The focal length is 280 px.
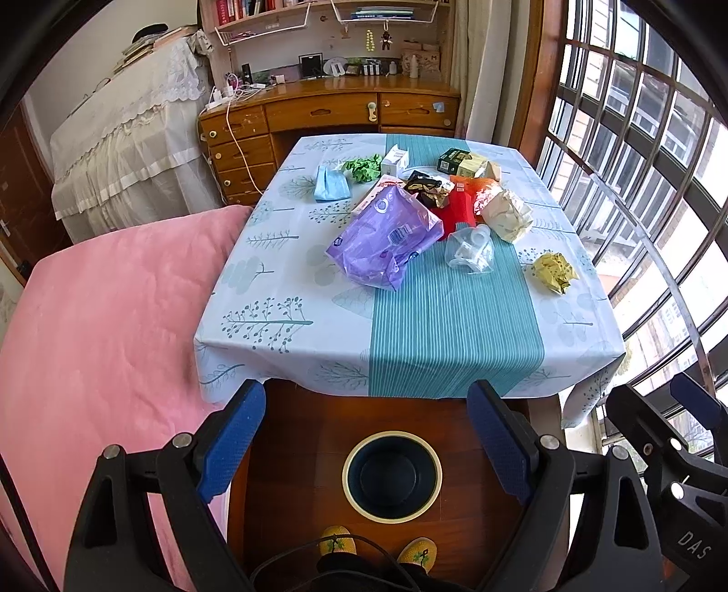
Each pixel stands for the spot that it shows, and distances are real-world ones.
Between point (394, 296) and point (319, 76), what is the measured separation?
148.2 centimetres

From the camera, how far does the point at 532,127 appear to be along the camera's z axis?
699mm

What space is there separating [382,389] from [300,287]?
18.6 cm

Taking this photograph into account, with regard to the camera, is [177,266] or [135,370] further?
[177,266]

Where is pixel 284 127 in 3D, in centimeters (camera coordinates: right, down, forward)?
(-34.7, -79.8, 101.9)

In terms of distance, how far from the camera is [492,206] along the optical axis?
1.371 ft

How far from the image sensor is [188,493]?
2.04 inches

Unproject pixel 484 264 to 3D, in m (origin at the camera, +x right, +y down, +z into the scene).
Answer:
(0.171, -0.061, 0.364)

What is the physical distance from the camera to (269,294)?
374 mm

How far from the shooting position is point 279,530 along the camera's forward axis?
2.204 ft

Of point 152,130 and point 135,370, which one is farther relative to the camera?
point 152,130

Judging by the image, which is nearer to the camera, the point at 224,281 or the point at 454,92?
the point at 224,281

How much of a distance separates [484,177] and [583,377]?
0.435 metres

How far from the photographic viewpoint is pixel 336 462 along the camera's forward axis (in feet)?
2.678

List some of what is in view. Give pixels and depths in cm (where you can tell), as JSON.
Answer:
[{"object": "yellow crumpled wrapper", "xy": [553, 271], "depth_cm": 34.2}, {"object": "blue mask", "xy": [330, 184], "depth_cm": 49.0}, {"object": "purple plastic bag", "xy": [385, 241], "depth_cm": 36.5}, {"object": "barred window", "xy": [637, 182]}, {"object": "wooden desk", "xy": [328, 109], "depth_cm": 95.6}, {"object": "cloth-covered table", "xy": [437, 328], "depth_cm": 33.5}]

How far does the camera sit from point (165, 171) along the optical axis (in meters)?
1.026

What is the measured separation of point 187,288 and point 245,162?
892mm

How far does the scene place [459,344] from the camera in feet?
1.055
